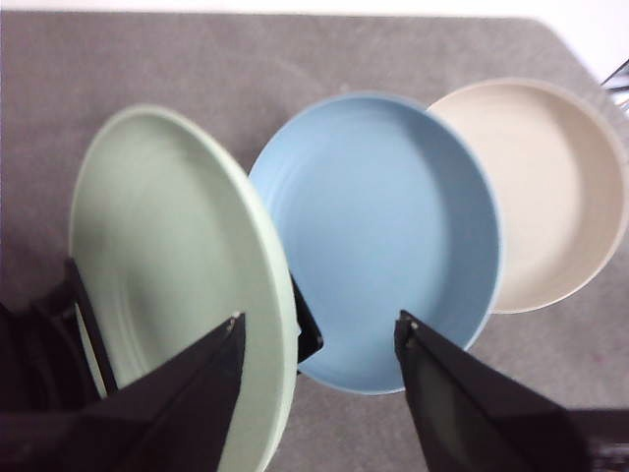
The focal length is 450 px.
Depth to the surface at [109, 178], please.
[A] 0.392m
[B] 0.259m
B
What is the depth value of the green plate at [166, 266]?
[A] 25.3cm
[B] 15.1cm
A
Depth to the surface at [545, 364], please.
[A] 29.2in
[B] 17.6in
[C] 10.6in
B
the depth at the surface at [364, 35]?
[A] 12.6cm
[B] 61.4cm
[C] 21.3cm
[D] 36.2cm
B
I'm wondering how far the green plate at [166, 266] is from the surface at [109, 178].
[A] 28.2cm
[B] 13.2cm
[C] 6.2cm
C
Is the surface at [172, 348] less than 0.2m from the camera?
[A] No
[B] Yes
A
